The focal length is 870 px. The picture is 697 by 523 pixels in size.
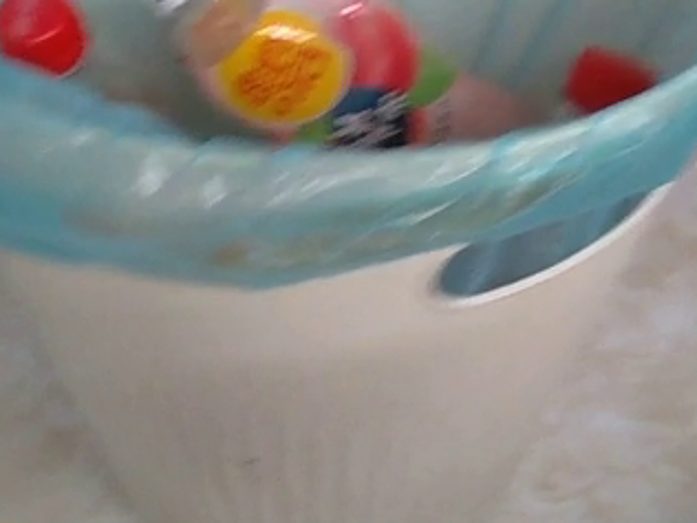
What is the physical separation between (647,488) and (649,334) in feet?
0.34

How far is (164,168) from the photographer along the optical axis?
0.555 ft

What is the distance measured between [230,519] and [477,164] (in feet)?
0.68

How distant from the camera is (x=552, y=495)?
447 mm

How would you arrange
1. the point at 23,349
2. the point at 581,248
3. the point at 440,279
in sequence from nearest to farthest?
the point at 440,279 < the point at 581,248 < the point at 23,349

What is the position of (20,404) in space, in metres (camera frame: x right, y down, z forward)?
(-0.177, 0.078, 0.471)

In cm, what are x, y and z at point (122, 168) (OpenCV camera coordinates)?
(-4.4, -1.8, 17.0)

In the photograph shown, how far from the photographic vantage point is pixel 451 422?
271mm

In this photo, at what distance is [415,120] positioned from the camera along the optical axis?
0.34 m

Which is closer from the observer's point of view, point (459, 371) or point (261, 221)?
point (261, 221)

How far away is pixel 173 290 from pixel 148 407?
7.9 centimetres

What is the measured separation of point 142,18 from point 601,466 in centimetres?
31.9

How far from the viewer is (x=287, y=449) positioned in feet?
0.88

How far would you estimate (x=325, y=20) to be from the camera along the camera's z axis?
29.6 cm

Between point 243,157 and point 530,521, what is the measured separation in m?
0.33

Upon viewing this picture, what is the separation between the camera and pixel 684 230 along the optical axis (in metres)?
0.57

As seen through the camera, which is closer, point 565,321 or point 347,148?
point 565,321

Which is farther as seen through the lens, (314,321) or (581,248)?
(581,248)

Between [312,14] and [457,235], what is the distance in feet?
0.47

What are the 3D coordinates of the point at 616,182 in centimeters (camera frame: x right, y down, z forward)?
(5.8, -1.7, 18.6)

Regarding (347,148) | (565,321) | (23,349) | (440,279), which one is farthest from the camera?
(23,349)

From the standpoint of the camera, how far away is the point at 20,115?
0.17m

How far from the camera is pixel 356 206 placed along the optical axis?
0.17 metres
